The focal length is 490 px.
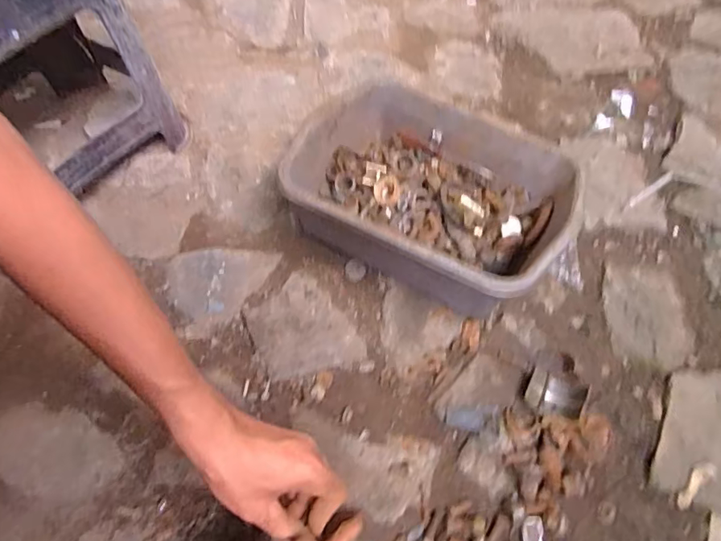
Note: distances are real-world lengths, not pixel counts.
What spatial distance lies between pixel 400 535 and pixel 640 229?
548 mm

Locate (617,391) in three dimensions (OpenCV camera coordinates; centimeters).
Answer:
(31.0, 14.6, 59.1)

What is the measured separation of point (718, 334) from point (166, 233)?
743 millimetres

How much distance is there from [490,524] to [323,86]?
698 millimetres

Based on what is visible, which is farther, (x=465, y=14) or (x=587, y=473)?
(x=465, y=14)

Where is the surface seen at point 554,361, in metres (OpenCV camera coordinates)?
(0.243, 0.114, 0.613)

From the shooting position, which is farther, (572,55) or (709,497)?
(572,55)

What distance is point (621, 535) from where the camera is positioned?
20.41 inches

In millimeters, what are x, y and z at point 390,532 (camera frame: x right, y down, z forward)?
(31, 271, 507)

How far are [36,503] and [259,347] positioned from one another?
27.3cm

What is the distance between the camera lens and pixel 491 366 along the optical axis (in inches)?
23.38

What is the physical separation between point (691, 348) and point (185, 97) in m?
0.823

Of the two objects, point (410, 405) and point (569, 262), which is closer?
point (410, 405)

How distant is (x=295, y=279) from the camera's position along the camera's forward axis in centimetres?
63.4

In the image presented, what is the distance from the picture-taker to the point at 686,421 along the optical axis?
22.24 inches

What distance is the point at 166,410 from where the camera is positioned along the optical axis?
0.325 metres

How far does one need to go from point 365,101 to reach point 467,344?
0.364 meters

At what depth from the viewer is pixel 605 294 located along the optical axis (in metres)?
0.660

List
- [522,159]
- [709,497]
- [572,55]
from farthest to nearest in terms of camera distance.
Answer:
1. [572,55]
2. [522,159]
3. [709,497]

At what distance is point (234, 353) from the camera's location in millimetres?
600

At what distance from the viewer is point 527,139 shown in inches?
25.85

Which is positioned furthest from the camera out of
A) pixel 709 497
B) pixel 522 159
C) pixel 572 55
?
pixel 572 55

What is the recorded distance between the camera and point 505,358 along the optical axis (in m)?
0.607
